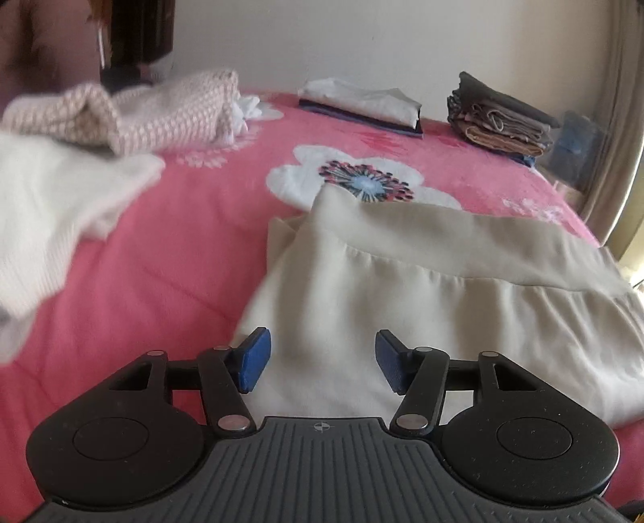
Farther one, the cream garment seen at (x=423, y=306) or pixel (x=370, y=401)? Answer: the cream garment seen at (x=423, y=306)
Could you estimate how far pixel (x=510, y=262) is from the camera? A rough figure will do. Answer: approximately 0.24 m
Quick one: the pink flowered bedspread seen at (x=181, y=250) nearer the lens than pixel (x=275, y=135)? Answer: yep
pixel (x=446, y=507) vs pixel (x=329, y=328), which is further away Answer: pixel (x=329, y=328)
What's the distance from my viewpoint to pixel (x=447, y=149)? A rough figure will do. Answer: approximately 0.56 m
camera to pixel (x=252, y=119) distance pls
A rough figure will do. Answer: approximately 0.53 m
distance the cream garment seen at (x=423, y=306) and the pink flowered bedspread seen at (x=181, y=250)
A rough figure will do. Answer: approximately 0.19 m
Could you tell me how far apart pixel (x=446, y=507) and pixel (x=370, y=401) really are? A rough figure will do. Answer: approximately 0.12 m
